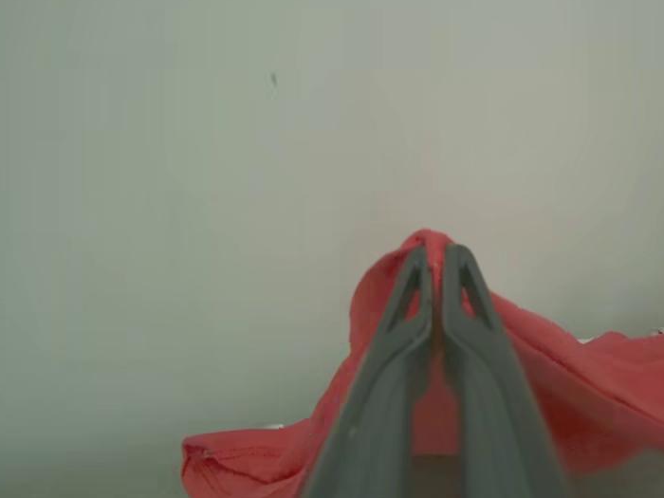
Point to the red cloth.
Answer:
[640,381]

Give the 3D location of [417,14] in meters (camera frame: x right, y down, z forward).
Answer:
(0.077, -0.213, 0.411)

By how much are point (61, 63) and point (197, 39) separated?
3.92 inches

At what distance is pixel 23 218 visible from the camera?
422 millimetres

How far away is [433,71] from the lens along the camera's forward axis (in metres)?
0.430

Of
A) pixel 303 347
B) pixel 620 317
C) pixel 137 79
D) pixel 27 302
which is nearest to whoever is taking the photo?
pixel 137 79

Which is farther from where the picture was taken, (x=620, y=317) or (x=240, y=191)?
(x=620, y=317)

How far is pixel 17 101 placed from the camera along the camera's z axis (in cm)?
39.3

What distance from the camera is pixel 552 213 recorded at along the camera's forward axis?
1.671 feet

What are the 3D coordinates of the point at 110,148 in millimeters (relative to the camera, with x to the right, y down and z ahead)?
(-175, -82, 414)

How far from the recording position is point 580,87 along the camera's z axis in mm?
459

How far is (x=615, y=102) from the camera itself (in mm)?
473

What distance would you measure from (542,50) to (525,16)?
3.9 cm

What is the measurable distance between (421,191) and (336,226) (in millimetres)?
95

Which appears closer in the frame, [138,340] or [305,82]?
[305,82]

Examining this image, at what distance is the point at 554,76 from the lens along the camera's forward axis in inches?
17.73

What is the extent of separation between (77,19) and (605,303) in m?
0.638

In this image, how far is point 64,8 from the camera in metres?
0.376
